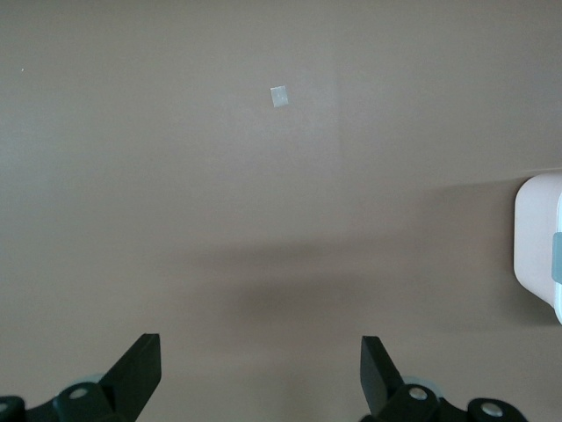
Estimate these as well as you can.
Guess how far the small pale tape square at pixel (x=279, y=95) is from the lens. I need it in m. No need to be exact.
From the lens, the small pale tape square at pixel (x=279, y=95) is about 0.55 m away.
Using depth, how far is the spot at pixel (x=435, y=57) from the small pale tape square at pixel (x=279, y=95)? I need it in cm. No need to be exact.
The distance of the spot at pixel (x=435, y=57) from the small pale tape square at pixel (x=279, y=95) is about 26 cm.
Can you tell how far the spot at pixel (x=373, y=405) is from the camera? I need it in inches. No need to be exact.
Seen from the camera, the spot at pixel (x=373, y=405) lies at a depth of 5 in.
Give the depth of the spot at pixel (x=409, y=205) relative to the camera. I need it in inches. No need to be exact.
Along the camera's viewing axis, the spot at pixel (x=409, y=205) is 23 in out.
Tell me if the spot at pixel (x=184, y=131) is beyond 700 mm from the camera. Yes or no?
no
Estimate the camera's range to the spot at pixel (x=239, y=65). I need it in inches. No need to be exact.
From the lens, the spot at pixel (x=239, y=65) is about 22 in away.
